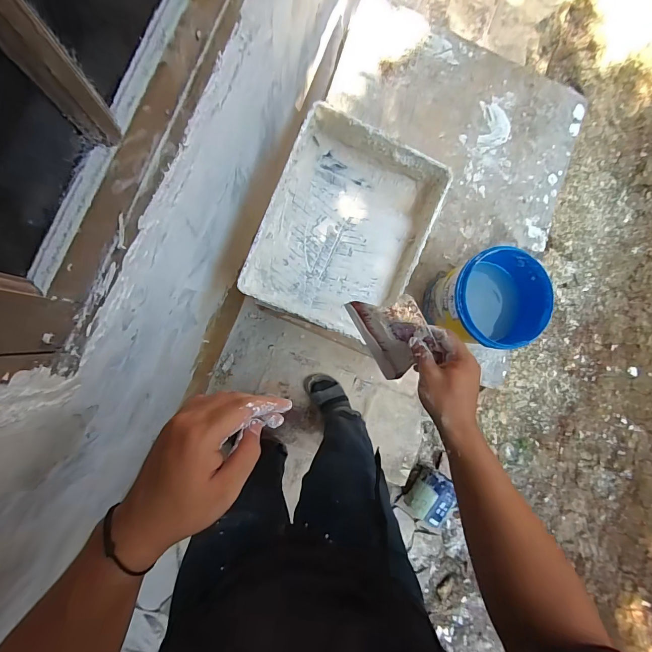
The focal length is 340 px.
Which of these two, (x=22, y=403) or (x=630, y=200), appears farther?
(x=630, y=200)

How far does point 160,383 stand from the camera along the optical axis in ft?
2.086

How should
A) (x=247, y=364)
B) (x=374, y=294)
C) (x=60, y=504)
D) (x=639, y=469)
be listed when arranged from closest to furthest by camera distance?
1. (x=60, y=504)
2. (x=374, y=294)
3. (x=247, y=364)
4. (x=639, y=469)

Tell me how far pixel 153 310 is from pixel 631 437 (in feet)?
6.319

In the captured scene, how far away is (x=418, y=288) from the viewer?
68.4 centimetres

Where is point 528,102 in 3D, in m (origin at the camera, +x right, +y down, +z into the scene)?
(0.446, -0.493, 0.746)

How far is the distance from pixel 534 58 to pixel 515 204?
117.7cm

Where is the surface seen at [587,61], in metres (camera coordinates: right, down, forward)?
(1.206, -1.222, 1.563)

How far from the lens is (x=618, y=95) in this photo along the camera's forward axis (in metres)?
1.561

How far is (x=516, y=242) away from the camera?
0.723 metres

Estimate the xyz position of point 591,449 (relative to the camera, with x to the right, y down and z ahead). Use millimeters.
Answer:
(1154, 536, 1473)

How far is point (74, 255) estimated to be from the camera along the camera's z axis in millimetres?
295

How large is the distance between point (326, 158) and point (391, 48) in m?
0.283

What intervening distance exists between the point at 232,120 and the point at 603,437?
1838 millimetres

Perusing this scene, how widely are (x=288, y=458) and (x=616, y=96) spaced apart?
2139 mm

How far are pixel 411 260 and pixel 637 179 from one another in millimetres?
1678

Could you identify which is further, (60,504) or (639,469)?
(639,469)

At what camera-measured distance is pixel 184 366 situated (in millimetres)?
751

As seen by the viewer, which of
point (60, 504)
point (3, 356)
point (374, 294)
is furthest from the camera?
point (374, 294)

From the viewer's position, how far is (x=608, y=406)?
1478 mm

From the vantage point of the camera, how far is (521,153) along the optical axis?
74.0 centimetres

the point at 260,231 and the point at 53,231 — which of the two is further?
the point at 260,231

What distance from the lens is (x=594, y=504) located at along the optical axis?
1.471 metres
